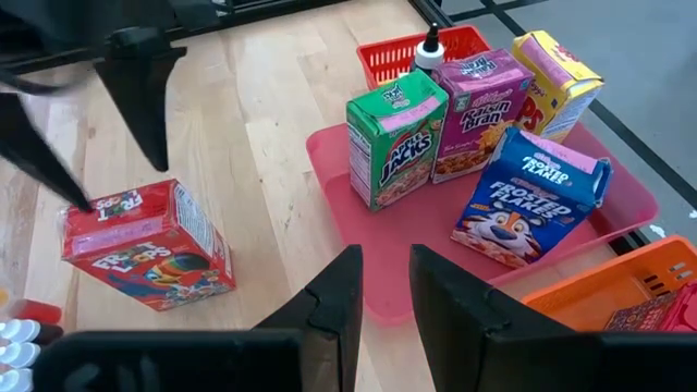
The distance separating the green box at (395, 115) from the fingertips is 181 mm.
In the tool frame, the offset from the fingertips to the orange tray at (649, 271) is 240 mm right, 106 mm down and 158 mm forward.
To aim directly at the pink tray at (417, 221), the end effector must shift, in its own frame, down.
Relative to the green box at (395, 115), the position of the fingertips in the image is lower.
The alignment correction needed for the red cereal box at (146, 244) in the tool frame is 140 mm left and 51 mm down.
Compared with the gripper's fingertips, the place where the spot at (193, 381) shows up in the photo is lower.
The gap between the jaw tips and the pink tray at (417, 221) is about 250 mm.
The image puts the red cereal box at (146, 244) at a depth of 224 mm.
